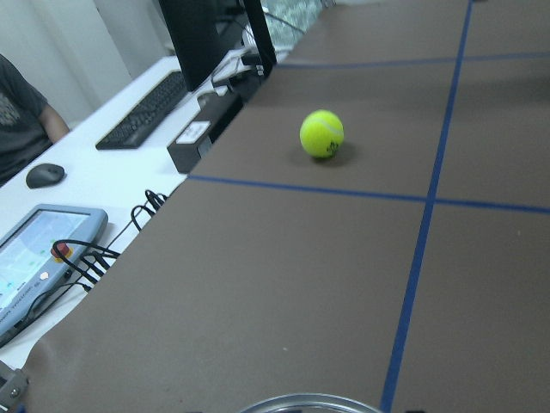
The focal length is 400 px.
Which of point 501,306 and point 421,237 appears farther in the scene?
point 421,237

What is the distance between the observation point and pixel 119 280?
0.540 metres

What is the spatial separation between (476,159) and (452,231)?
0.146 m

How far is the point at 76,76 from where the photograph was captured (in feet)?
7.584

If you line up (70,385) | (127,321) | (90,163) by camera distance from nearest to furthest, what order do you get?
1. (70,385)
2. (127,321)
3. (90,163)

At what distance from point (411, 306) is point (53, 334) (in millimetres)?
428

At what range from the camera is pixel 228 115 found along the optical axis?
0.941 meters

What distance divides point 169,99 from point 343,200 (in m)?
0.835

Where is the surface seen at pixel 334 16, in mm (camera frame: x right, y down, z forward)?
(171, -547, 1139)

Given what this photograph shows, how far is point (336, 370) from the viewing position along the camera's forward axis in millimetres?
379

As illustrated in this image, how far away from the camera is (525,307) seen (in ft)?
1.248

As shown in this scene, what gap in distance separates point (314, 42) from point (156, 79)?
2.135 ft

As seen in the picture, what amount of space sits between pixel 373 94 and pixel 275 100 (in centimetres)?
20.2

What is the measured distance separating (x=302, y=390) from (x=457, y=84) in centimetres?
60.2

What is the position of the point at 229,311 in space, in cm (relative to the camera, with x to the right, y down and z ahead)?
(-5.2, 11.9, 45.8)

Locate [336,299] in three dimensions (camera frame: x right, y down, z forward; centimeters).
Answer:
(6.7, 10.0, 43.8)

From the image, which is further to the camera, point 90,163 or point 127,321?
point 90,163

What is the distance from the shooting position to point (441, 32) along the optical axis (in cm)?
89.6

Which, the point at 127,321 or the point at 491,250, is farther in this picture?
the point at 127,321

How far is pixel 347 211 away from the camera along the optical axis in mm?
538

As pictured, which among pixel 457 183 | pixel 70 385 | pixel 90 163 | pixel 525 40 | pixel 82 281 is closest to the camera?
pixel 70 385

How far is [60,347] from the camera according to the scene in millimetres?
477

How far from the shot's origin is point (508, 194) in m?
0.493
